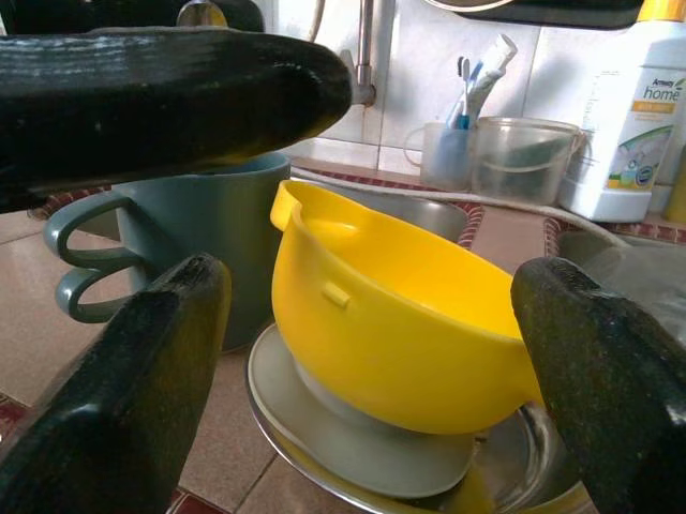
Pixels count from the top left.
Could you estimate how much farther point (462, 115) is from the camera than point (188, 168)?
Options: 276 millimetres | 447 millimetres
447 millimetres
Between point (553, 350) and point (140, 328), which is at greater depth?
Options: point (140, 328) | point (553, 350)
point (553, 350)
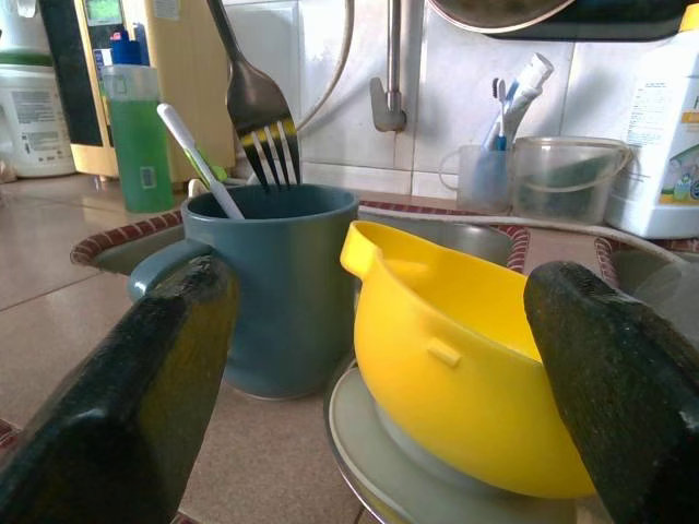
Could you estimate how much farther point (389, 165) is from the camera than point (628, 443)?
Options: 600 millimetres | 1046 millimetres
600 millimetres
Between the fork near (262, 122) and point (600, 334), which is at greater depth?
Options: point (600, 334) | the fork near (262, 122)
the fork near (262, 122)
